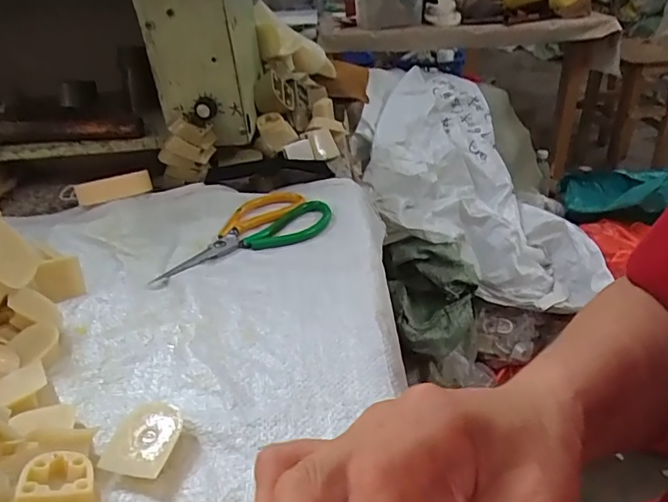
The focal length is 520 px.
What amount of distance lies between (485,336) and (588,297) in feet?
0.75

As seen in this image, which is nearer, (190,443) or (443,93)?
(190,443)

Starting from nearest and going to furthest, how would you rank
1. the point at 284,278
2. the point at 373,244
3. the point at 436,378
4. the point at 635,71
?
the point at 284,278, the point at 373,244, the point at 436,378, the point at 635,71

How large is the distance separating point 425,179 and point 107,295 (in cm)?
83.9

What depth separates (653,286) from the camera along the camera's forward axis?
29.1cm

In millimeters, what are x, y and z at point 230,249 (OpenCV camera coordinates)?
(-102, -2, 510)

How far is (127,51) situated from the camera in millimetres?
709

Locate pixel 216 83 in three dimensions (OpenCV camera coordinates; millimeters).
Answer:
(-136, -194, 601)

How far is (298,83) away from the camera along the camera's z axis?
2.578 ft

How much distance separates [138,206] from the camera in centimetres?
59.4

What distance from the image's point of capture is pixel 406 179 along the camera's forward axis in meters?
1.12

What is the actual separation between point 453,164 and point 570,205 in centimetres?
33.6

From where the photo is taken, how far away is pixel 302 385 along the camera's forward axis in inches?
14.00

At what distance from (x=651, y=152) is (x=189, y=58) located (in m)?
2.55

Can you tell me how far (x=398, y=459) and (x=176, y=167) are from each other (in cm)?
54.9

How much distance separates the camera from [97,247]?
0.52 m

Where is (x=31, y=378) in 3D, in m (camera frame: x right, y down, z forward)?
(-0.210, 0.088, 0.359)

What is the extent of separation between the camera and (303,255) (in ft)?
1.64

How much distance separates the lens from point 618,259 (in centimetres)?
112.6

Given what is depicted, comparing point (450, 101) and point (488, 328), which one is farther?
point (450, 101)

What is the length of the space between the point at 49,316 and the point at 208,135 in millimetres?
298

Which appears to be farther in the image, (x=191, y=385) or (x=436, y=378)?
(x=436, y=378)

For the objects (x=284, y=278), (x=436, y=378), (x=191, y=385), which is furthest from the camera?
(x=436, y=378)
